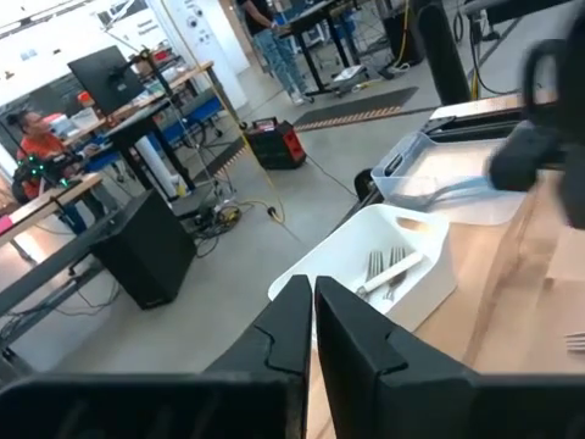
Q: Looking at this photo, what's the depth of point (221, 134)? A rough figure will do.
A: It's roughly 5.11 m from the lens.
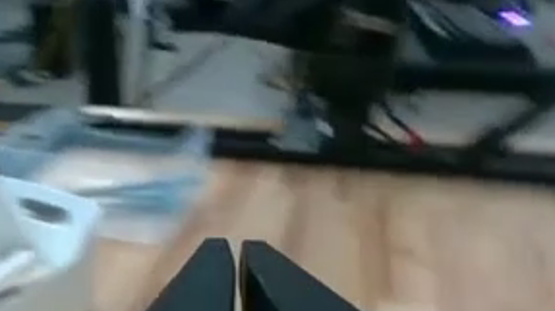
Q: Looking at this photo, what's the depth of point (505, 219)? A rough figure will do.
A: It's roughly 0.66 m from the lens.
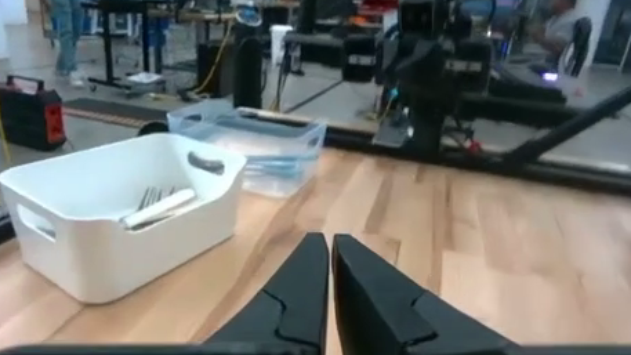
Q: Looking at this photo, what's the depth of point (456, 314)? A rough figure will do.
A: It's roughly 0.07 m from the lens.
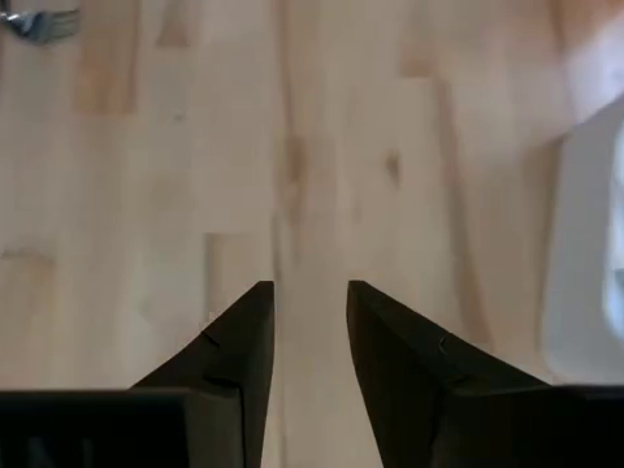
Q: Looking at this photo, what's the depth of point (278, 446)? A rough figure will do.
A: It's roughly 0.25 m from the lens.
